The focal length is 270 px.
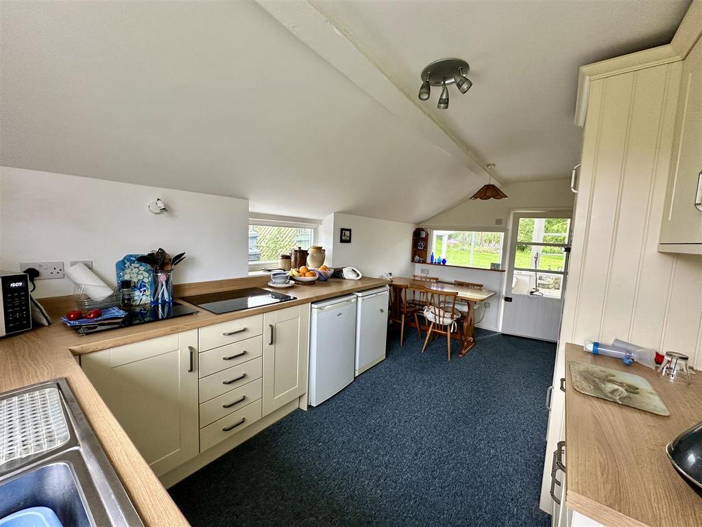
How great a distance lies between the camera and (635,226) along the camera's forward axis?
1.16 metres

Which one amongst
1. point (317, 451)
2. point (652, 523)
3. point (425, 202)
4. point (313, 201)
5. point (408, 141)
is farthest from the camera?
point (425, 202)

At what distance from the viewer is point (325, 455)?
1.67m

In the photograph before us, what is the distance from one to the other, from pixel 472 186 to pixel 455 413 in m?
2.97

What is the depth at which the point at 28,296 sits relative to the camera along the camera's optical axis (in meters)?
1.21

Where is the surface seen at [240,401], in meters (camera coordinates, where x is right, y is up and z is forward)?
(-0.69, -0.86, 1.67)

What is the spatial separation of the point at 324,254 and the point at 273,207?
2.49 feet

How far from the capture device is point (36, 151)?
1.33m

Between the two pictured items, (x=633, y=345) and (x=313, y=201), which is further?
(x=313, y=201)

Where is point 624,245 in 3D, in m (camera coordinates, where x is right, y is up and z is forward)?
(1.20, 0.08, 1.18)

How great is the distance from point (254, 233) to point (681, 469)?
2.82m

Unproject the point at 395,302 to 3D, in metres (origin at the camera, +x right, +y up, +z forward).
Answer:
(0.63, -0.56, 3.87)

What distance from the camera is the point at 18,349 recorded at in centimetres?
105

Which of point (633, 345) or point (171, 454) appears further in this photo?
point (171, 454)

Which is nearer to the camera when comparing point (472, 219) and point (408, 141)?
point (408, 141)

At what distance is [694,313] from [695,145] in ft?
2.20

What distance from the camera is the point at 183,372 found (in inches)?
55.0

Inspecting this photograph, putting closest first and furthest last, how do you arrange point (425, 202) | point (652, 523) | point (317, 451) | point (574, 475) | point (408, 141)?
1. point (652, 523)
2. point (574, 475)
3. point (317, 451)
4. point (408, 141)
5. point (425, 202)

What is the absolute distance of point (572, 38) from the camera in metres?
1.15

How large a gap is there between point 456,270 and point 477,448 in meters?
3.05

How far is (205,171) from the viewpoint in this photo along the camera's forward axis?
5.98 feet

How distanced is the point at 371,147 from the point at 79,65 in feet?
5.44

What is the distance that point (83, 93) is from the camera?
116cm
